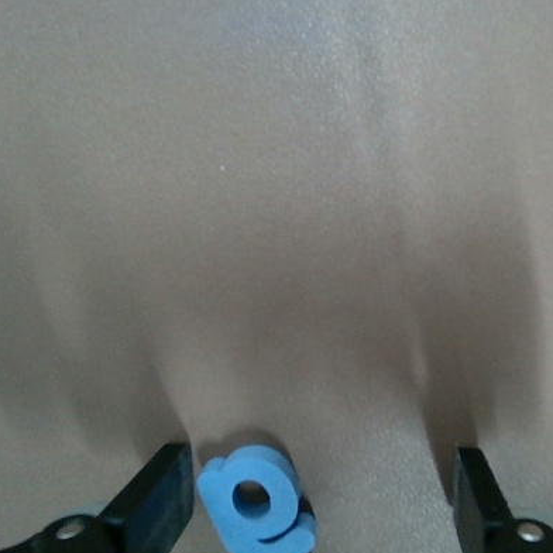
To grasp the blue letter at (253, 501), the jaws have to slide left.
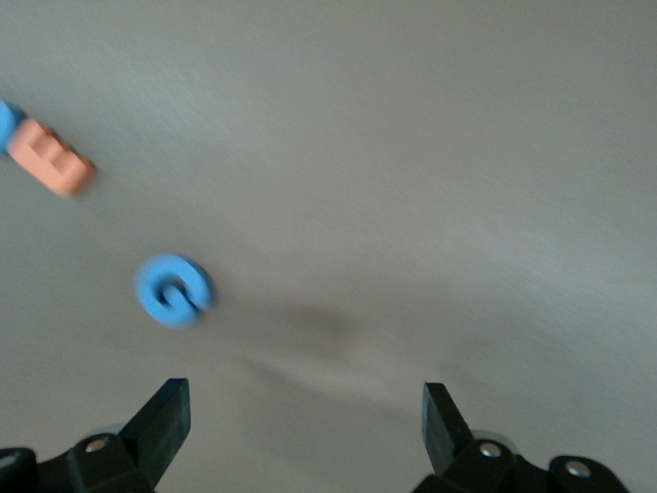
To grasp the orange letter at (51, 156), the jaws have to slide left.
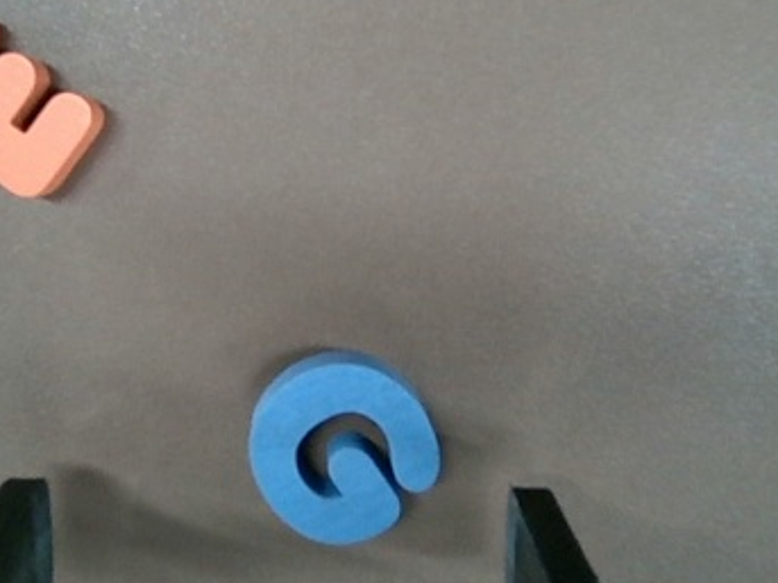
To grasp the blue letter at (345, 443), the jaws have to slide right.
